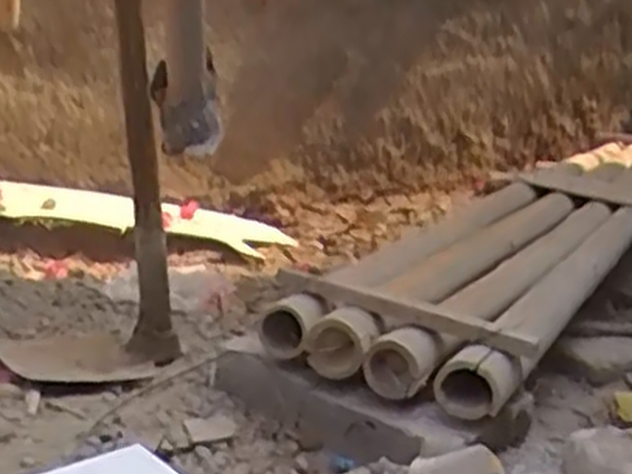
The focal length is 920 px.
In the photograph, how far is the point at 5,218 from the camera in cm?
167.1

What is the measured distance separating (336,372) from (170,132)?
51.6 centimetres

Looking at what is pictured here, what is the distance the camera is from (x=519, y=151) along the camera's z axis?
2.556 metres

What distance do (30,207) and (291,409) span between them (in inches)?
32.05

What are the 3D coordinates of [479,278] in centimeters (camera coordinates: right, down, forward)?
(23.9, 6.1, 134.4)

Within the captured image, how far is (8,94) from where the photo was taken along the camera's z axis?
5.970 feet

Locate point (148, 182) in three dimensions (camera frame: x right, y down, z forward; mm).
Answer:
(-215, -70, 1187)

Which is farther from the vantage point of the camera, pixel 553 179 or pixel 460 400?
pixel 553 179

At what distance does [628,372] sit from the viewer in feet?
4.499

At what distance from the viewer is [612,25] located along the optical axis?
2.196 metres

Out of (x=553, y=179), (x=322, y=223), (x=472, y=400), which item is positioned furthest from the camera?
(x=322, y=223)

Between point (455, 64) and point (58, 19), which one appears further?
point (455, 64)

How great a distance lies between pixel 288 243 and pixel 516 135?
844 mm

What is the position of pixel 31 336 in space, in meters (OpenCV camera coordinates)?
(-0.394, 0.138, 1.293)

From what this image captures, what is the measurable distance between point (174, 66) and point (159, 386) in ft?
1.593

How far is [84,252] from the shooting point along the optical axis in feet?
5.676

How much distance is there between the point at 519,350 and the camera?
1.049m

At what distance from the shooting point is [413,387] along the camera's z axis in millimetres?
1063

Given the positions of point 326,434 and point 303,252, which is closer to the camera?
point 326,434

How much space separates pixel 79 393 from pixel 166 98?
47.9cm

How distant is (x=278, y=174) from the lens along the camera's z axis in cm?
220.9

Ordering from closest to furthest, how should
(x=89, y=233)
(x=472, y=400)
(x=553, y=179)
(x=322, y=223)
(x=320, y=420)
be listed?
(x=472, y=400), (x=320, y=420), (x=89, y=233), (x=553, y=179), (x=322, y=223)

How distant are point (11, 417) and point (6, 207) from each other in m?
0.731
